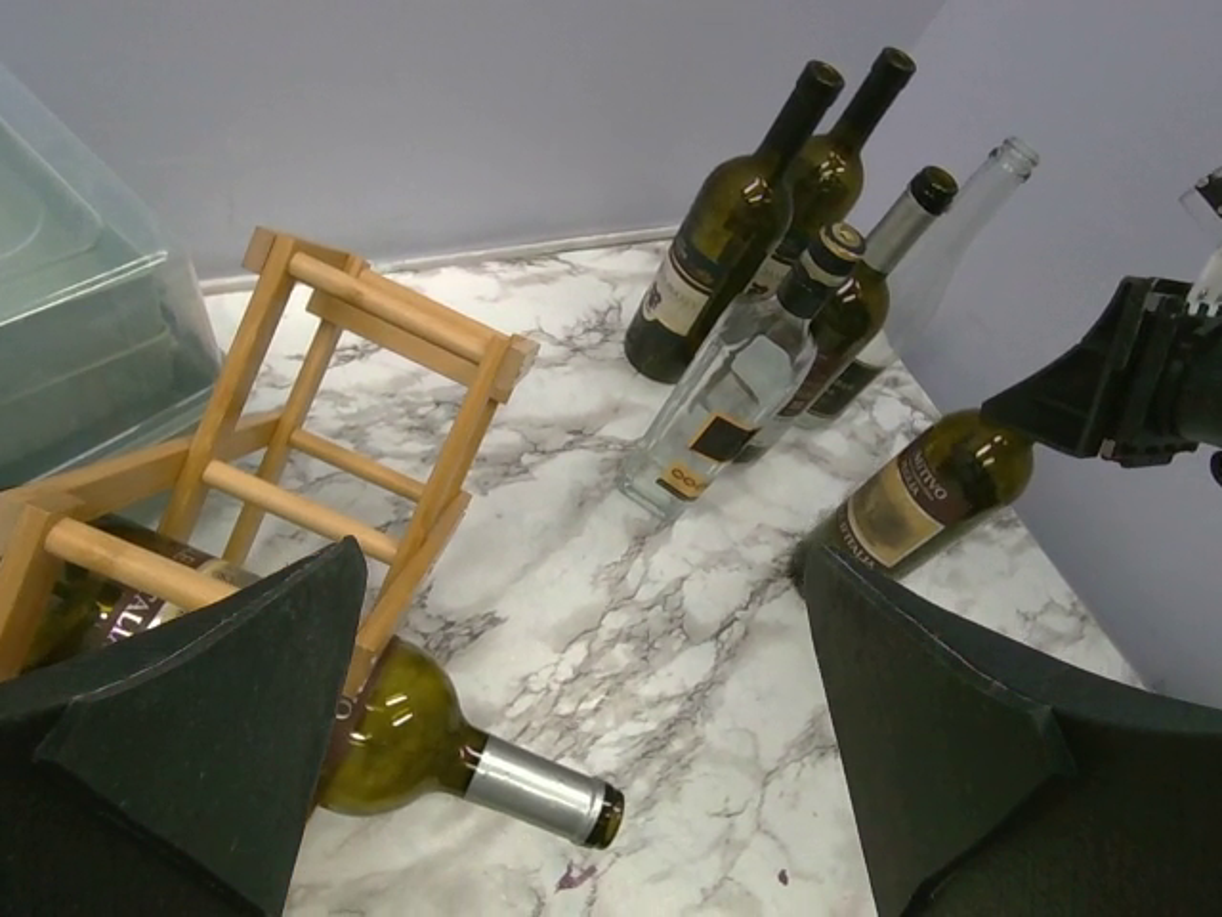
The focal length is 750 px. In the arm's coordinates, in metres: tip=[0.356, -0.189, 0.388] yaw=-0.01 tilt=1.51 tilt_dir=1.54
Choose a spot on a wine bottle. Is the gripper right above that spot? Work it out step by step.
Wine bottle: pixel (854, 314)
Spot straight below the gripper: (430, 795)
Offset right in the picture: about 0.250 m
Offset up in the picture: about 0.335 m
Picture right, in the arm's axes = (cos(yaw), sin(yaw)) = (cos(-0.01), sin(-0.01)) = (1.000, -0.010)
Picture up, in the arm's axes = (-sin(yaw), cos(yaw)) = (0.010, 1.000)
Move = offset right * picture right + offset up * picture up = 0.250 * (1.000, -0.010) + 0.335 * (0.010, 1.000) = (0.253, 0.333) m
New position = tip + move = (0.356, -0.189) + (0.253, 0.333) = (0.609, 0.144) m
Length of the move = sqrt(0.253^2 + 0.333^2) = 0.418 m
Lined up (within 0.02 m)? 0.418 >= 0.02, so no
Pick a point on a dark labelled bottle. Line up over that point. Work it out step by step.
Dark labelled bottle: pixel (965, 469)
Spot straight below the gripper: (430, 795)
Offset right in the picture: about 0.309 m
Offset up in the picture: about 0.213 m
Picture right, in the arm's axes = (cos(yaw), sin(yaw)) = (cos(-0.01), sin(-0.01)) = (1.000, -0.010)
Picture up, in the arm's axes = (-sin(yaw), cos(yaw)) = (0.010, 1.000)
Move = offset right * picture right + offset up * picture up = 0.309 * (1.000, -0.010) + 0.213 * (0.010, 1.000) = (0.311, 0.210) m
New position = tip + move = (0.356, -0.189) + (0.311, 0.210) = (0.667, 0.021) m
Length of the move = sqrt(0.311^2 + 0.210^2) = 0.375 m
Lined up before the move (within 0.02 m)? 0.375 >= 0.02, so no
